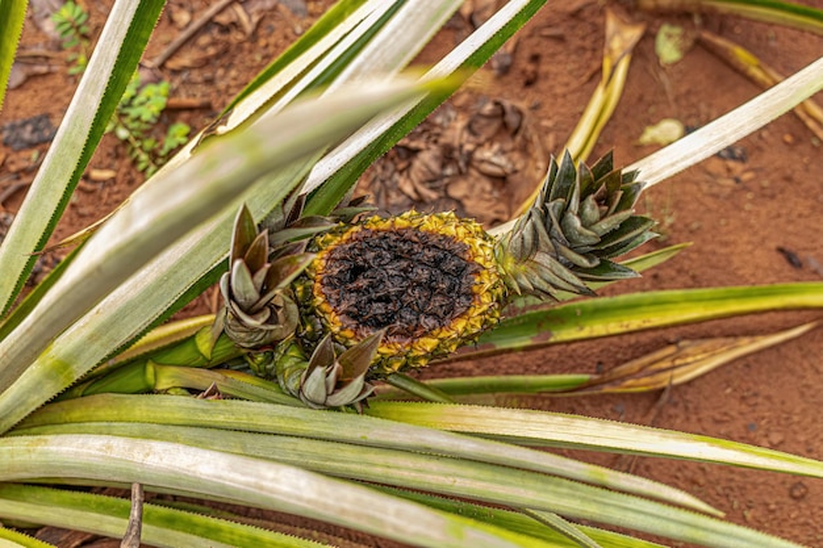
the depth at the rotting pineapple near (452, 275) in centimeters? Tell me briefly. Answer: Maybe 64.4 centimeters.
Guess how far the pineapple crown near (575, 230) is from the lens. (in centimeters) Answer in a sentence. Answer: I'd estimate 64.9 centimeters.
Next: the spot at pixel (441, 331) or the spot at pixel (132, 256), which is closer to the camera? Answer in a sentence. Answer: That would be the spot at pixel (132, 256).
Checking: how far is the green and white striped leaf near (339, 431) from my camera right now in centimeters? Answer in a sentence. Answer: I'd estimate 61.8 centimeters.
What's the z-distance of the spot at pixel (38, 222) from the camera in centimeters? Tell me briefly. Answer: Roughly 68.6 centimeters from the viewpoint.
Find the distance between the spot at pixel (237, 430) and the camera. (in centimeters) Answer in a sentence. Answer: It's 63.2 centimeters away.
how far away is the pineapple crown near (575, 230) from the rotting pineapple near (452, 275)
(in centimeters) Tell me briefly. Answer: ~7.9 centimeters
